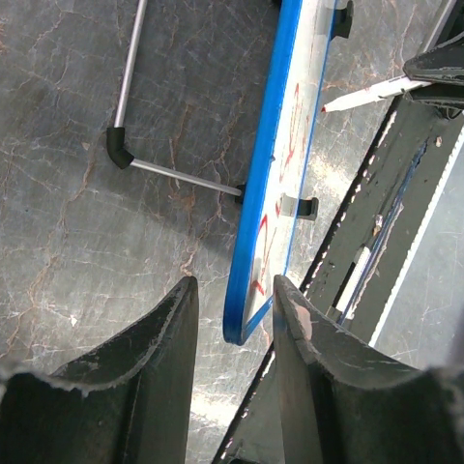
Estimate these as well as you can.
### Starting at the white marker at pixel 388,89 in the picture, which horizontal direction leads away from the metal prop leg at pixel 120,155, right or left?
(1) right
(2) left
(1) right

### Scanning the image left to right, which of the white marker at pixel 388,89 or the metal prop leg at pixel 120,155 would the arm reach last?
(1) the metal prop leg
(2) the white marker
(2) the white marker

